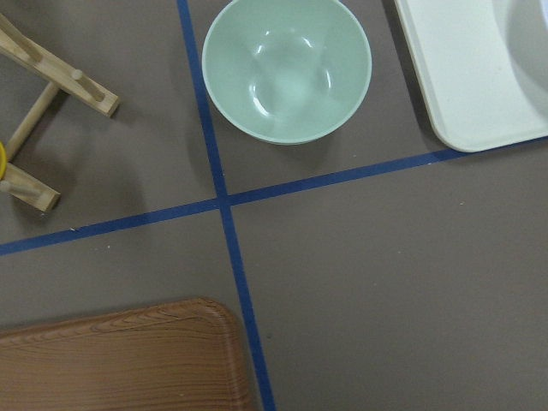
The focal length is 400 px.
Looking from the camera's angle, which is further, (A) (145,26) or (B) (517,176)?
(A) (145,26)

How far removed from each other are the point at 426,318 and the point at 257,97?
0.792ft

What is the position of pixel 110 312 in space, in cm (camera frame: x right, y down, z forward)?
(-14.4, 9.2, 35.0)

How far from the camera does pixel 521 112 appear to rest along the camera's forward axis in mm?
356

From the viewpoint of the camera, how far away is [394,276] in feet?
1.139

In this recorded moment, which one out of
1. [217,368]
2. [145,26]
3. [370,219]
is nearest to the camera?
[217,368]

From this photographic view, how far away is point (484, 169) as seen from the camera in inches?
13.99

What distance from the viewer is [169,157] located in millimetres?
365

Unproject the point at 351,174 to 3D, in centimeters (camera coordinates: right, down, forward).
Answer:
(7.0, -3.0, 35.9)

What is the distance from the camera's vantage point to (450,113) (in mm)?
358

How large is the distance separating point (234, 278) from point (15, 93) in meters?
0.268

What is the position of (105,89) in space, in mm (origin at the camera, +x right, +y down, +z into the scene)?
(-147, -103, 348)

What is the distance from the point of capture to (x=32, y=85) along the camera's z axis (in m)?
0.371

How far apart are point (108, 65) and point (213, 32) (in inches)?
4.97

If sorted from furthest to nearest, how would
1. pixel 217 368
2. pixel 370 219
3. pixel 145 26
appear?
pixel 145 26 → pixel 370 219 → pixel 217 368

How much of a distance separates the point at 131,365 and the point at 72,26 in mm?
319

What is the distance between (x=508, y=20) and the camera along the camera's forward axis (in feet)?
1.204

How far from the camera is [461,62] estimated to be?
362 mm

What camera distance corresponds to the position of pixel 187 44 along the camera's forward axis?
1.232ft

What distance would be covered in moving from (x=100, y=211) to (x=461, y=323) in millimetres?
332

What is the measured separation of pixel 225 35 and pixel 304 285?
0.219 meters

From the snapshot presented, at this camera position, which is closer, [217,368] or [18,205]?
[217,368]

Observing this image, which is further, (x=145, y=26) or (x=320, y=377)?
(x=145, y=26)
